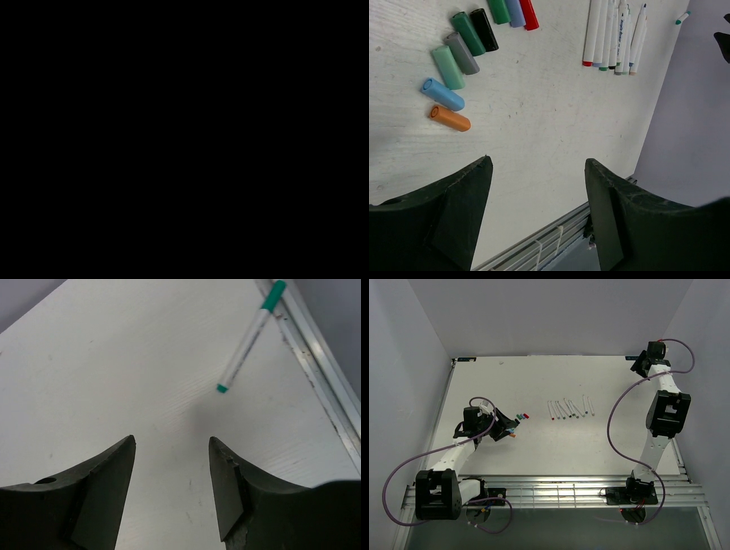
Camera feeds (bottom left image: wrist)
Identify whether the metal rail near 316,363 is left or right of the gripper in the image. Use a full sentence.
To center on the metal rail near 316,363, the arm must translate right.
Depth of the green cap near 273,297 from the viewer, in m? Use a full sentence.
The distance from the camera to the green cap near 273,297 is 0.218 metres.
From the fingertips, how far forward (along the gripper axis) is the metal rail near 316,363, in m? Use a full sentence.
Projected onto the approach axis, the distance from the fingertips to the metal rail near 316,363 comes to 0.106 metres.
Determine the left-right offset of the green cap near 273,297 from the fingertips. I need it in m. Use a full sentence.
The lateral move that lines the hand up with the green cap near 273,297 is 0.098 metres to the right.
